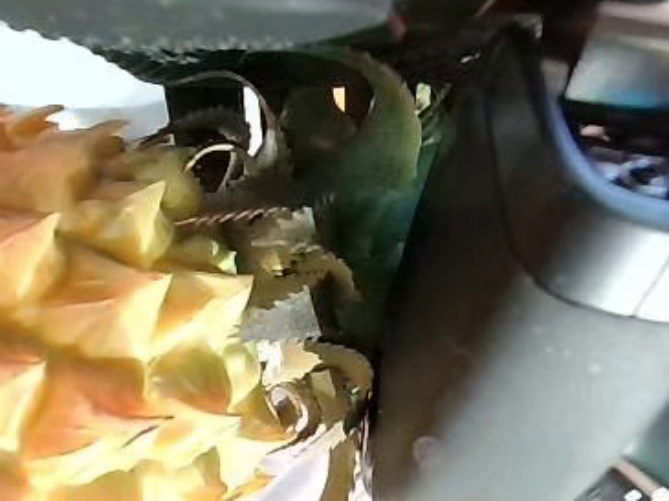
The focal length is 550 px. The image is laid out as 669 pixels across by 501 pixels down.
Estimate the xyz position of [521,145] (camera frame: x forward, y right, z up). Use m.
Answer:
(0.053, 0.018, 0.010)

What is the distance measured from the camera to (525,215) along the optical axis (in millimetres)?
54

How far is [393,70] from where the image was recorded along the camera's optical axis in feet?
0.242

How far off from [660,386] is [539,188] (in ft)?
0.099

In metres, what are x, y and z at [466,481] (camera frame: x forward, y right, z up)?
(0.081, 0.019, -0.034)

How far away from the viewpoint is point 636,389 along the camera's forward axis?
0.209 ft

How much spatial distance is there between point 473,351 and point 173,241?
44mm

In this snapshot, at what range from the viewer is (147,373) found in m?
0.075

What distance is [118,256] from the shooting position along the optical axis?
76 millimetres

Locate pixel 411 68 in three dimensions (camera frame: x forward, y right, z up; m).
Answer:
(0.074, 0.010, 0.024)

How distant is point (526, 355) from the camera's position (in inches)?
2.46

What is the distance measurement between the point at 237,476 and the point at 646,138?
2.83 inches

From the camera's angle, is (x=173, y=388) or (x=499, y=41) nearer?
(x=499, y=41)

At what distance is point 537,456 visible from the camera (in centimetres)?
7.5

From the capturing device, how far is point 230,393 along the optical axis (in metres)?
0.080

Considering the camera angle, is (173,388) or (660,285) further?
(173,388)

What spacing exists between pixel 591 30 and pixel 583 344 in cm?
3.2

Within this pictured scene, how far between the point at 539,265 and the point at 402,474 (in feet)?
0.148

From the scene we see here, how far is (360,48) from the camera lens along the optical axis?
67 mm
